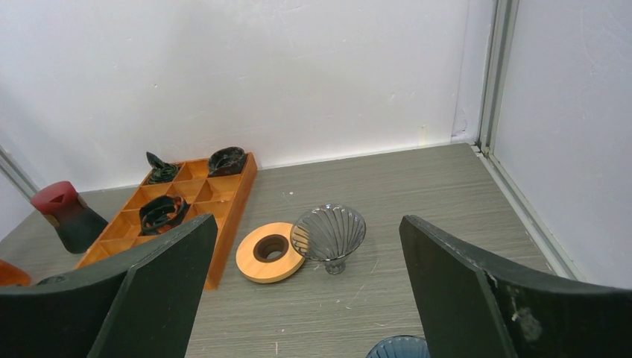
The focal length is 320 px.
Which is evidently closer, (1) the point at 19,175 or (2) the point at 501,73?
(2) the point at 501,73

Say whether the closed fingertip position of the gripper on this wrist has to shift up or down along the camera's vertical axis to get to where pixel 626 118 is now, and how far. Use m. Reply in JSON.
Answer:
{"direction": "up", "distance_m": 0.091}

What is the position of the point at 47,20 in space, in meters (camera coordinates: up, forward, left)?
(0.324, 0.637, 0.528)

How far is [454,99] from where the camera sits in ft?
2.261

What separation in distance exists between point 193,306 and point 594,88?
518mm

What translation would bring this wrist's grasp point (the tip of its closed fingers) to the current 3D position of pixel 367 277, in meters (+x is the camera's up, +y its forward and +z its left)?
(-0.124, 0.334, -0.087)

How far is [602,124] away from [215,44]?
644 mm

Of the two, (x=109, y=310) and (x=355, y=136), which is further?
(x=355, y=136)

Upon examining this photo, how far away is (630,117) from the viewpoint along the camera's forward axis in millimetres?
356

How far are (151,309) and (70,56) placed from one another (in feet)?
2.644

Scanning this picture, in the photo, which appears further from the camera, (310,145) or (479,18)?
(310,145)

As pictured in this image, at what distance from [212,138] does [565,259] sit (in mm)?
718

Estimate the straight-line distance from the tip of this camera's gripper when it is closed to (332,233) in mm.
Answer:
368

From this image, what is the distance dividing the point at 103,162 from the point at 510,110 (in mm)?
954

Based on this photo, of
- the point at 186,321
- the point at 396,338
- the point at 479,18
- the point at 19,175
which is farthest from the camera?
the point at 19,175

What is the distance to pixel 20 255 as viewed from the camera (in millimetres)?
694

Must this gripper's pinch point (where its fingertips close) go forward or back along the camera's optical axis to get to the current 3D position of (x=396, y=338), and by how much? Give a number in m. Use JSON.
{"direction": "forward", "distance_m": 0.177}

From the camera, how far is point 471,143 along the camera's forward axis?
0.740 metres

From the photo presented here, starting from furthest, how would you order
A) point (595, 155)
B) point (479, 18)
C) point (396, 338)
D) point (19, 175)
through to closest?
point (19, 175) > point (479, 18) > point (595, 155) > point (396, 338)

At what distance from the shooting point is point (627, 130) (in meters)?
0.364

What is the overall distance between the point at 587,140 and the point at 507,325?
49.0 cm

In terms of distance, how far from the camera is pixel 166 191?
0.703m

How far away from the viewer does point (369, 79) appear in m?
0.673

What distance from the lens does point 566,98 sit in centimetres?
45.7

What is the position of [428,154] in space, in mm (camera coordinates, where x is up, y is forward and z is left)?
(62, 703, -254)

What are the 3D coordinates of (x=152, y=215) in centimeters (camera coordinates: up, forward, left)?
(-6.2, 61.0, 30.3)

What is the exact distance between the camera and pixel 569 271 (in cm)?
45.4
